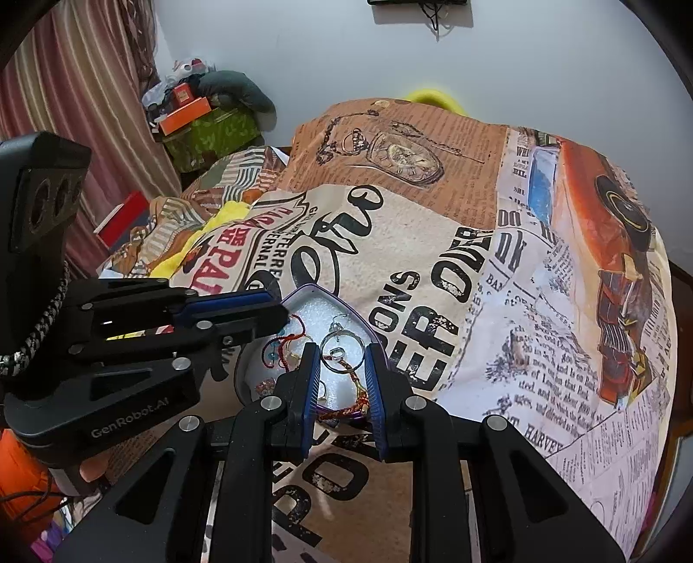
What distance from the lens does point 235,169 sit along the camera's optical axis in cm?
85.6

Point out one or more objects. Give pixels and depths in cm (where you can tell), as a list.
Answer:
- thin silver ring (342,332)
- striped curtain (78,87)
- small purple-rimmed box (312,289): 19.6 cm
- braided red-gold cord (347,407)

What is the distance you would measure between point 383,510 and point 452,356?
0.384ft

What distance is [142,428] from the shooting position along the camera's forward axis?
6.0cm

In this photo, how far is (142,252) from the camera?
651 millimetres

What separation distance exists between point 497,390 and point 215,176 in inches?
42.05

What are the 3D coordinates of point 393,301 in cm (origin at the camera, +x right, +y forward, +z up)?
(4.3, 20.4, -1.2)

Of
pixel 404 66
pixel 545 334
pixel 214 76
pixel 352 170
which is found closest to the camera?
pixel 545 334

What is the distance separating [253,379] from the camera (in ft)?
0.548

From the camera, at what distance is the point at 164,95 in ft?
3.408

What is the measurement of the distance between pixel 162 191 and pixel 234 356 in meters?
1.704

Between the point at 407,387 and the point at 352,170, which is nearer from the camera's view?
the point at 407,387

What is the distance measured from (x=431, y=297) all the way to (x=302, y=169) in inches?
12.72

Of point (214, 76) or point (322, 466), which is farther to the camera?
point (214, 76)

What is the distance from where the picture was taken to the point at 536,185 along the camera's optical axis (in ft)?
1.165

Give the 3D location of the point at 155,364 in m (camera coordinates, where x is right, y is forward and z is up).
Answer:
(-0.065, 0.076, -0.028)

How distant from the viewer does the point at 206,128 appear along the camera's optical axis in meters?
1.102

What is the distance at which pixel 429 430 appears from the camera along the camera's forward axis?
2.54 inches
